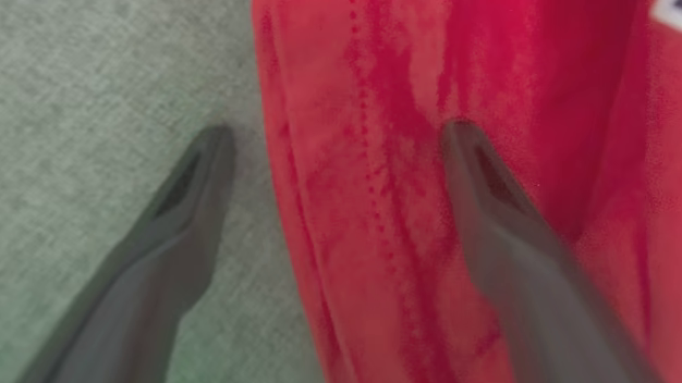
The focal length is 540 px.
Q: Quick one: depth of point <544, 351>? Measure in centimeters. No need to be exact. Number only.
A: 7
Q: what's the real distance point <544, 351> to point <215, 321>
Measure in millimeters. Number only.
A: 56
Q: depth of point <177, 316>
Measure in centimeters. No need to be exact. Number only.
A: 8
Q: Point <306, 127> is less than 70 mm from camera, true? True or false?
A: False
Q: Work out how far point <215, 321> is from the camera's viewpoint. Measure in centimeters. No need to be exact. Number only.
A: 10
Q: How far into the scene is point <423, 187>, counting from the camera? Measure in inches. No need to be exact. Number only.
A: 4
